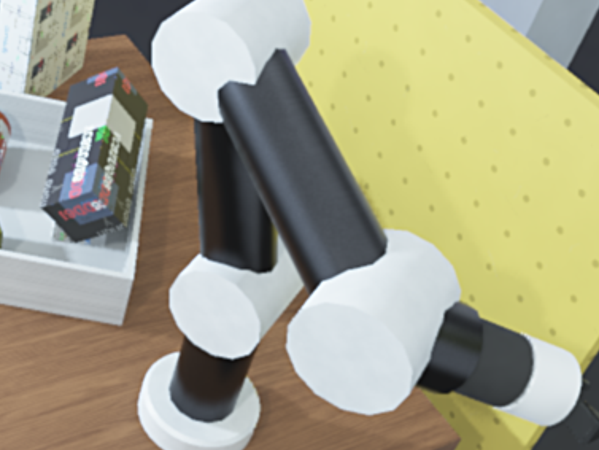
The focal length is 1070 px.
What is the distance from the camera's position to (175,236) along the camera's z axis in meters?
1.337

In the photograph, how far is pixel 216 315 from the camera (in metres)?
0.972

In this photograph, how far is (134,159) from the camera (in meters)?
1.244

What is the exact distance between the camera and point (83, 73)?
1544mm

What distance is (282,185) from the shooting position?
805 millimetres

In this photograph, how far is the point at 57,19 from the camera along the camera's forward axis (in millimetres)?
1398
